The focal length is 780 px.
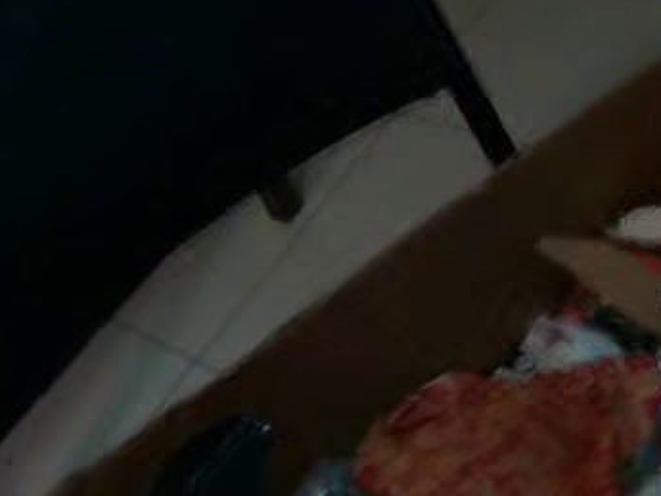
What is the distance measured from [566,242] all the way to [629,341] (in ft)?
0.226

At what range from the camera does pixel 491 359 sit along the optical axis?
1.588ft

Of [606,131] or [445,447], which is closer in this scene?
[445,447]

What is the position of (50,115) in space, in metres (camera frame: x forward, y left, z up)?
(0.413, 0.137, 0.065)

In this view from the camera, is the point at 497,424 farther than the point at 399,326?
No

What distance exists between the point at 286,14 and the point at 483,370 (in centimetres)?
24.2

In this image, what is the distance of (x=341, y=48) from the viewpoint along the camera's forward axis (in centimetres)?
46.9

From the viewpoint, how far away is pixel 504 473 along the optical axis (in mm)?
341

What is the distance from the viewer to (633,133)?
0.456m

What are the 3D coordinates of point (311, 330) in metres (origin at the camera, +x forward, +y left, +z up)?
(0.400, 0.009, -0.042)

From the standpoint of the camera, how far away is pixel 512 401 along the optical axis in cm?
35.6

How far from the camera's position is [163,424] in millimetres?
381

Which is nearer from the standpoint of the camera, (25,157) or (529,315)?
(25,157)

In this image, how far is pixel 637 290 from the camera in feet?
1.393

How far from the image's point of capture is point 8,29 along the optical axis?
0.401 m

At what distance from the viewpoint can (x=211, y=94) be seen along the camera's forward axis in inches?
17.53

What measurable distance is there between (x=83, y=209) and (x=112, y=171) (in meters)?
0.025

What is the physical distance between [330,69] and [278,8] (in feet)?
0.146

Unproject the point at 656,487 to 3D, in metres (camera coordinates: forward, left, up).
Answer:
(0.365, -0.162, -0.119)

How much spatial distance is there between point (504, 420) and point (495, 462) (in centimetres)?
2.0

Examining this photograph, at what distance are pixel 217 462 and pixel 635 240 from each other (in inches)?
17.09
